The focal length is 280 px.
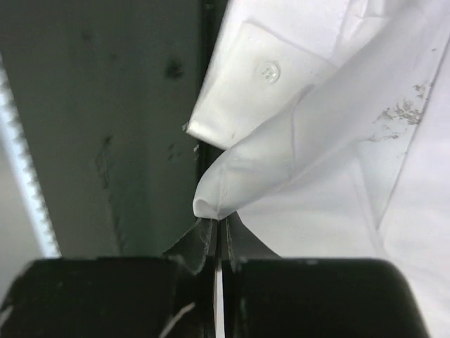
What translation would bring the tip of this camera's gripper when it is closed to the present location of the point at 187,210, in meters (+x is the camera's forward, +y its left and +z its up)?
(0.040, 0.023, -0.007)

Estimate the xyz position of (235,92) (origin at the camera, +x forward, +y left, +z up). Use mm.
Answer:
(152, -6, 42)

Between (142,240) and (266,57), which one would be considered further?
(142,240)

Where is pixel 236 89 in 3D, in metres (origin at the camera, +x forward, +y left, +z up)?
(0.151, -0.007, 0.044)

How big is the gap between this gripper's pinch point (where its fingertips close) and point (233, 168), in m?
0.023

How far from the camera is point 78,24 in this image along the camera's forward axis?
0.139m

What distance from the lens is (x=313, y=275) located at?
33 millimetres

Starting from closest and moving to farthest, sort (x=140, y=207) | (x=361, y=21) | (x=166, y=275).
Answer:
(x=166, y=275) → (x=361, y=21) → (x=140, y=207)

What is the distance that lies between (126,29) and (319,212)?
15.7cm

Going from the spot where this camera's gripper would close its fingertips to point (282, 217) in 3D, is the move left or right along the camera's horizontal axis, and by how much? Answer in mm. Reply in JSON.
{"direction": "right", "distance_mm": 42}

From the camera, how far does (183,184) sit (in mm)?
178

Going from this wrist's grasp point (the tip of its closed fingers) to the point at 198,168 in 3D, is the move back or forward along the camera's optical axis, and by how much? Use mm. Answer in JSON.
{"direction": "forward", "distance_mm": 23}

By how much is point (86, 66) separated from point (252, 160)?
105 mm

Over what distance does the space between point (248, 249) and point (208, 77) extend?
0.100m

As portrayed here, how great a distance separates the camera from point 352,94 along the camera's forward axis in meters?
0.146

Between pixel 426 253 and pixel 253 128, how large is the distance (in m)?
0.152

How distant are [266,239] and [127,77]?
0.138m

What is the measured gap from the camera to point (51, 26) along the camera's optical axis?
0.140m

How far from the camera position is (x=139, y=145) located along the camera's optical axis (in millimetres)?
168

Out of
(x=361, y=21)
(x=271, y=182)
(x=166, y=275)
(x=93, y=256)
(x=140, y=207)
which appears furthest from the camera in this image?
(x=93, y=256)

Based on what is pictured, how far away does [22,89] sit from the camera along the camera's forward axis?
15.7cm

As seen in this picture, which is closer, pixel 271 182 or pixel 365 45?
pixel 365 45

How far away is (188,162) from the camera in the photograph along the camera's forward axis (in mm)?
171

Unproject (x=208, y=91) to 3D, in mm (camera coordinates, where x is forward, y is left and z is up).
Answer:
(152, 8, 43)

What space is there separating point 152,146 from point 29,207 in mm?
112

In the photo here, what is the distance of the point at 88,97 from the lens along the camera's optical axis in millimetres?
156

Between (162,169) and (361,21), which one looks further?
(162,169)
